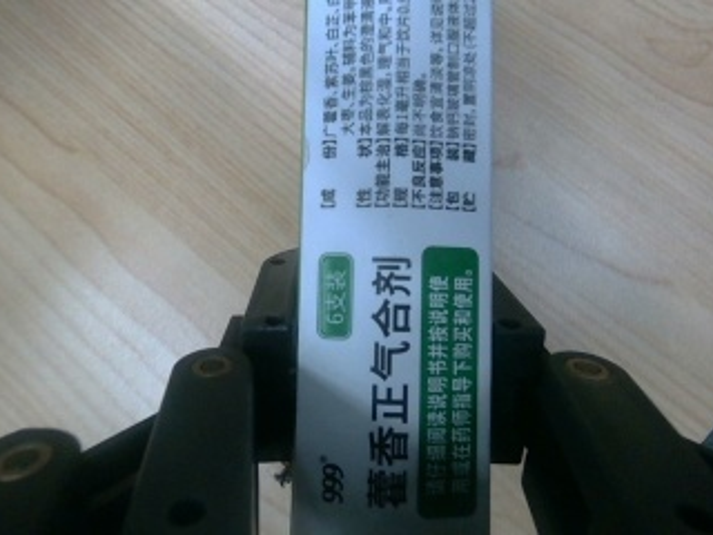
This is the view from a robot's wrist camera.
[request] How far is the spot at pixel (x=90, y=380) from where the picture was taken?
(1) 105 mm
(2) 159 mm
[reply] 2
[request] The spot at pixel (x=687, y=157) nearer to the lens than the spot at pixel (x=379, y=70)?
(1) No
(2) Yes
[reply] 1
[request] Which is farther from the spot the photo was taken from, the spot at pixel (x=386, y=469) or the spot at pixel (x=645, y=76)?
(1) the spot at pixel (x=386, y=469)
(2) the spot at pixel (x=645, y=76)
[reply] 2
[request] Checking: how far is the spot at pixel (x=172, y=266) from my camera right now?
(1) 111 mm
(2) 76 mm
(3) 161 mm
[reply] 3
[request] camera to the spot at pixel (x=105, y=297) distance pls
(1) 552 mm
(2) 1026 mm
(3) 159 mm
(4) 296 mm
[reply] 3
